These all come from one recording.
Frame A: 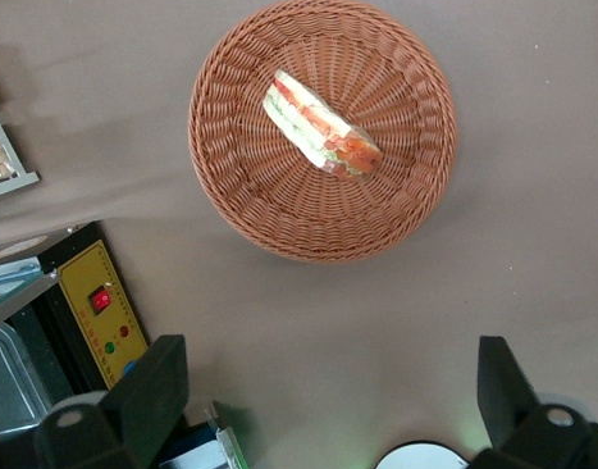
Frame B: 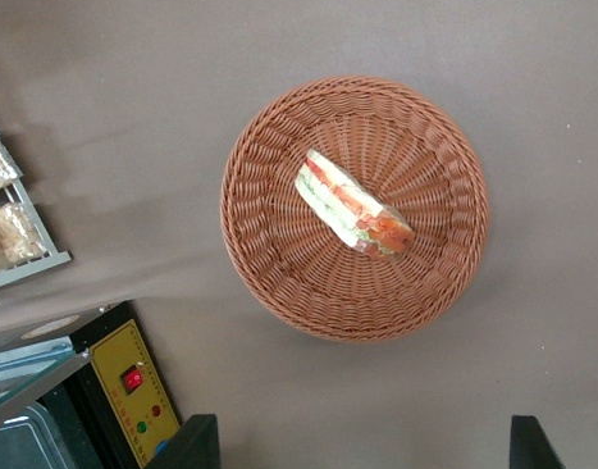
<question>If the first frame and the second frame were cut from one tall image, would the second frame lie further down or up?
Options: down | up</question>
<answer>up</answer>
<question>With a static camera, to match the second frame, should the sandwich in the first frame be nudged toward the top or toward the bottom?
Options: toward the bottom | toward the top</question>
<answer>toward the bottom</answer>
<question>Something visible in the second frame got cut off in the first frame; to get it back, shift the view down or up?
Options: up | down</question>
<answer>up</answer>
